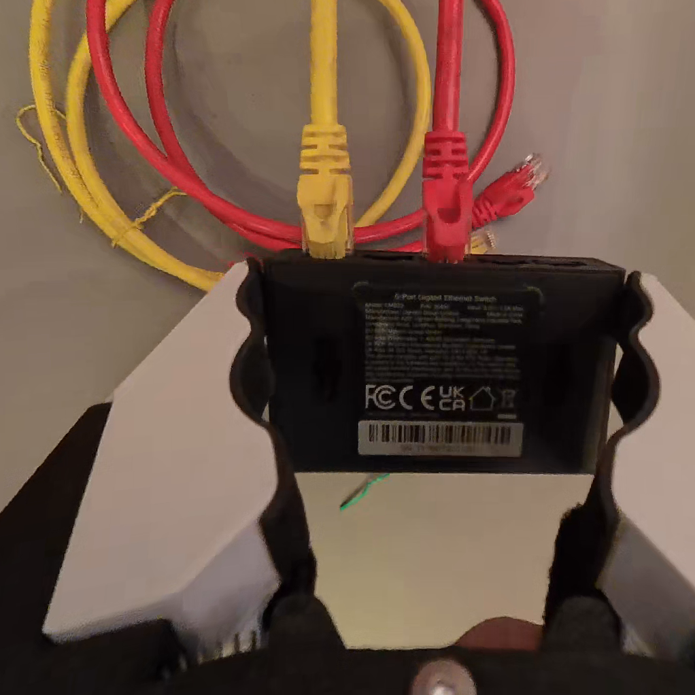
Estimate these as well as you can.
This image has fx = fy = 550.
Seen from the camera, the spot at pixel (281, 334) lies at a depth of 13.0 cm.
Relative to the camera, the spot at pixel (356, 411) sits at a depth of 13.2 cm.
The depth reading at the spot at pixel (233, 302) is 11.6 cm.
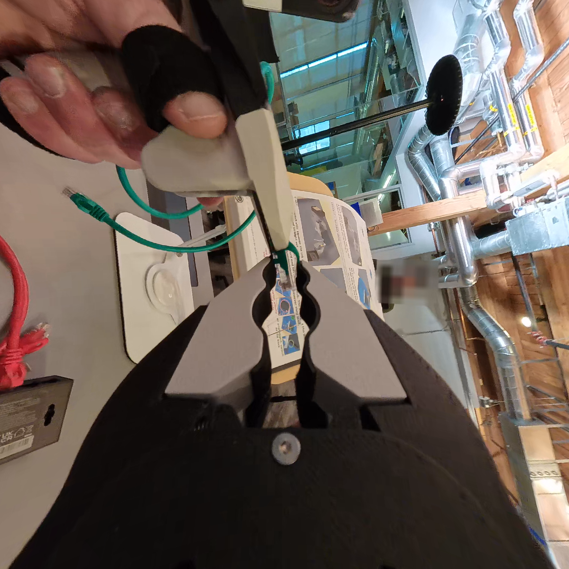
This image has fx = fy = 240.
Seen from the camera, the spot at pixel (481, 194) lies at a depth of 240.1 cm.
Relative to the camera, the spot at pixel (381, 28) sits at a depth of 408.8 cm.
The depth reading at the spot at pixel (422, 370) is 7.1 cm.
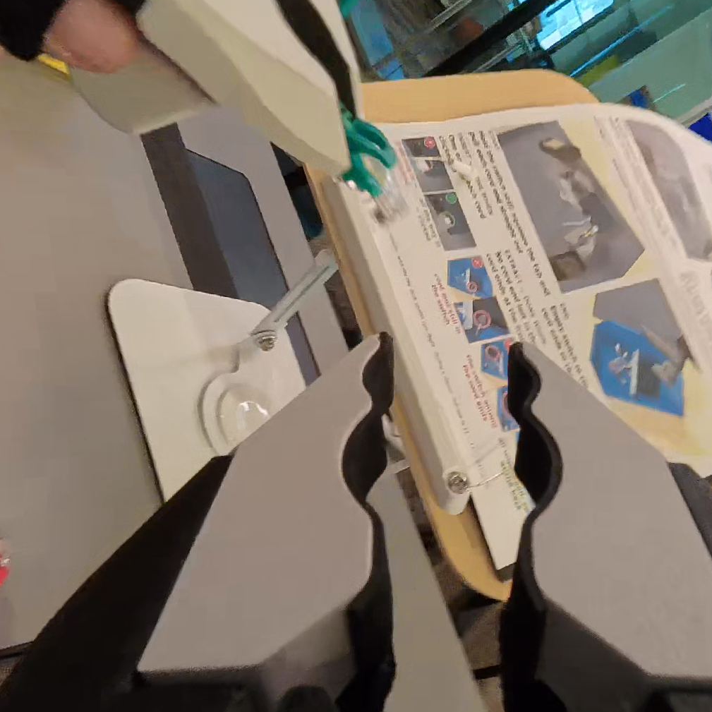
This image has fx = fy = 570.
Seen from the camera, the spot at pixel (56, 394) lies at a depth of 35.1 cm.
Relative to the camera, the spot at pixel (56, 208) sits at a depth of 41.5 cm.
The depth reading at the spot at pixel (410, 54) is 432.7 cm.
